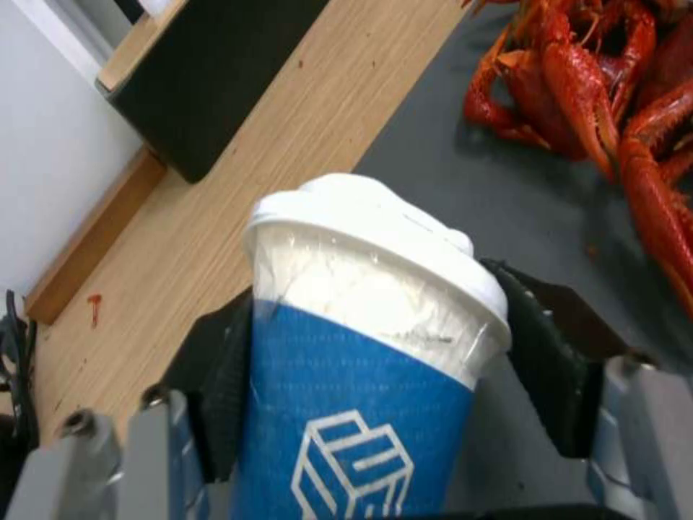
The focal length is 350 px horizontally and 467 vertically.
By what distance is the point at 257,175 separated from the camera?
28.4cm

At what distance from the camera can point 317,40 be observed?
31.4cm

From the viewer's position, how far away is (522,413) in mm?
138

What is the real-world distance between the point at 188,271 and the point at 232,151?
90 millimetres

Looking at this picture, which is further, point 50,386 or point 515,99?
point 50,386

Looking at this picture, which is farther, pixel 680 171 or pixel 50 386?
pixel 50 386

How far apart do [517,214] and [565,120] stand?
0.038m

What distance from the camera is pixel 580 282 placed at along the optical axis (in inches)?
5.72

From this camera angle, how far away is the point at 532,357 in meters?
0.106

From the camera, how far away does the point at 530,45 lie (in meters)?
0.181

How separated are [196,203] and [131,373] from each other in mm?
117

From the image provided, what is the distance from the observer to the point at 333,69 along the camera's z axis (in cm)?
28.7

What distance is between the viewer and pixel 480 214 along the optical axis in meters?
0.177

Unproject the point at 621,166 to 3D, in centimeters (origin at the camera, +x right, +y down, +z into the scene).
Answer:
(11.2, -3.0, 14.1)

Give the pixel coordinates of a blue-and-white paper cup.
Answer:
(361, 347)

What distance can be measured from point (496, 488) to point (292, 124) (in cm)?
23.5

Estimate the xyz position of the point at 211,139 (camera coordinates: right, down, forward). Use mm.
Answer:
(-120, -84, 315)

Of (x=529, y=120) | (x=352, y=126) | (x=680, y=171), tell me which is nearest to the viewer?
(x=680, y=171)
